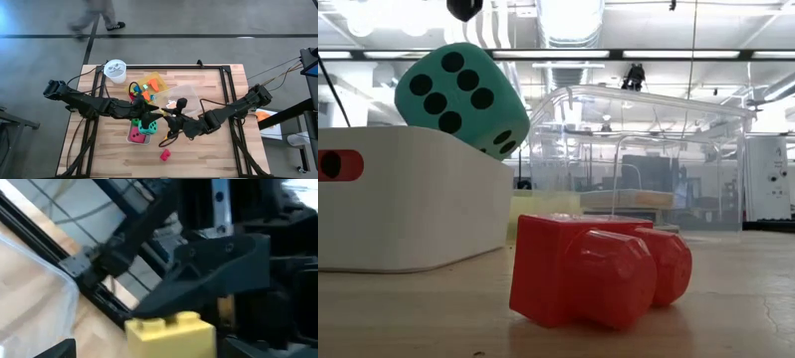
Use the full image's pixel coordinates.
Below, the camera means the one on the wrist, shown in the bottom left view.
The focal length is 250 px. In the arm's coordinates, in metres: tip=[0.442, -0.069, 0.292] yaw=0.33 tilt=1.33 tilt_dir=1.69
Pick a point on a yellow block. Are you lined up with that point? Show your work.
Yellow block: pixel (173, 344)
Going straight down, the gripper lands at: (148, 347)
Offset right in the image ≈ 0.005 m
Offset up in the image ≈ -0.003 m
Image right, in the arm's axes = (cos(yaw), sin(yaw)) = (cos(0.33), sin(0.33)) = (0.946, 0.324)
Image up, in the arm's axes = (-sin(yaw), cos(yaw)) = (-0.324, 0.946)
Move = offset right × image right + offset up × image up = 0.005 × (0.946, 0.324) + (-0.003) × (-0.324, 0.946) = (0.006, -0.001) m
Goal = tip + move = (0.442, -0.069) + (0.006, -0.001) = (0.448, -0.070) m
Distance to move = √(0.006² + (-0.001)²) = 0.006 m
Lined up (within 0.02 m)? 0.006 < 0.02, so yes
